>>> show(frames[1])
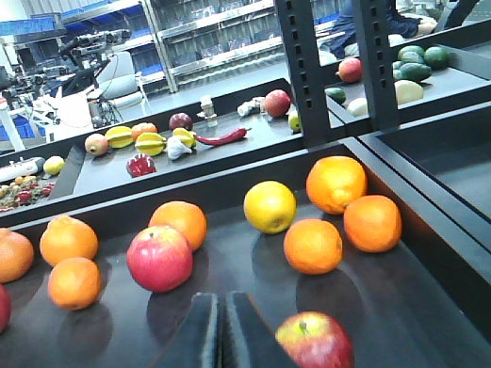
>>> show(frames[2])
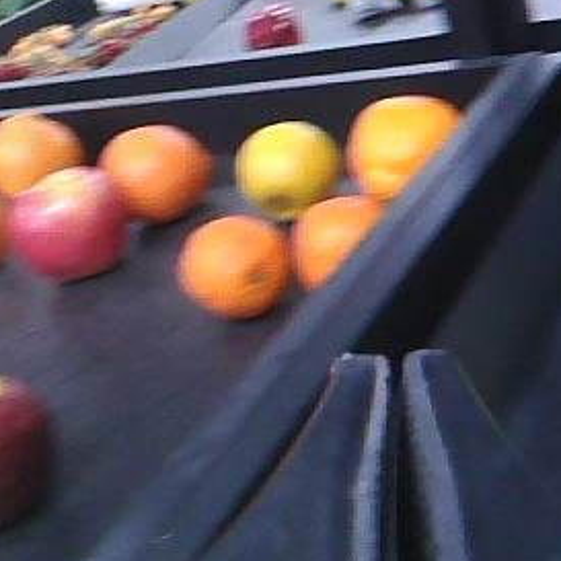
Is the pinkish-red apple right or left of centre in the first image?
left
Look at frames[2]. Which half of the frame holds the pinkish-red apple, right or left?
left
